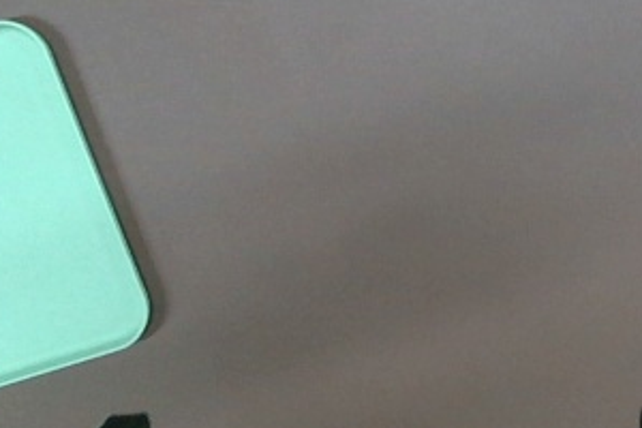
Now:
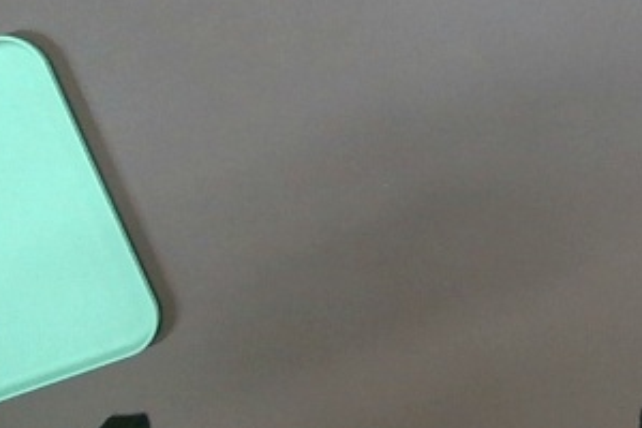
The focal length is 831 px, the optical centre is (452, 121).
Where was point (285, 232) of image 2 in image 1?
[282, 230]
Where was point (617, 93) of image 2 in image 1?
[620, 104]
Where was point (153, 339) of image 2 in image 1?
[142, 333]
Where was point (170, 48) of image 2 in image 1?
[174, 40]
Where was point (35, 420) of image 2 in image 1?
[15, 413]
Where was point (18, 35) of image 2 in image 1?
[19, 20]
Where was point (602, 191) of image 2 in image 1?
[600, 201]
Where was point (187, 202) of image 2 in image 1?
[183, 196]
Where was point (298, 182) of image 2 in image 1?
[297, 181]
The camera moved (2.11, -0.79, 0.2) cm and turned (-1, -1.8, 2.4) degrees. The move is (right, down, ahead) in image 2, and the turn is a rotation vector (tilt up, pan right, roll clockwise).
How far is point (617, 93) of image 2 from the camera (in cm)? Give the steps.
In image 1: (620, 104)
Lens distortion: small
Corrected for the turn = (620, 104) rotated by (1, 1.8, -2.4) degrees = (646, 82)
Disparity in x = 646 − 617 = 29 px
Pixels from centre = 646 − 452 = 194 px
Depth = (focal length × move right − pixels from centre × move ahead) / disparity = (831 × 2.11 − 194 × 0.2) / 29 = (1753.41 − 38.8) / 29 = 1714.61 / 29 = 59.1 cm
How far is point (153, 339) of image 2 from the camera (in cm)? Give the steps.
In image 1: (142, 333)
Lens distortion: small
Corrected for the turn = (142, 333) rotated by (1, 1.8, -2.4) degrees = (181, 327)
Disparity in x = 181 − 153 = 28 px
Pixels from centre = 181 − 452 = -271 px
Depth = (focal length × move right − pixels from centre × move ahead) / disparity = (831 × 2.11 − (-271) × 0.2) / 28 = (1753.41 − (-54.2)) / 28 = 1807.61 / 28 = 64.6 cm
